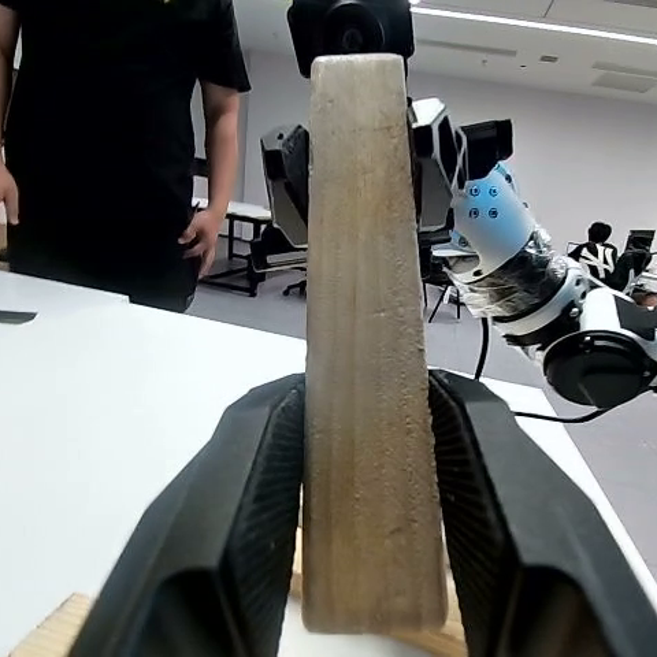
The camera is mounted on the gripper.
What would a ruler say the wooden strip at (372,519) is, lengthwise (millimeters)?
Roughly 143 mm.
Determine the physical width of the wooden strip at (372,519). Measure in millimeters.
Roughly 25 mm.
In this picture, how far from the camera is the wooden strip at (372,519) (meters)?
Roughly 0.081 m.
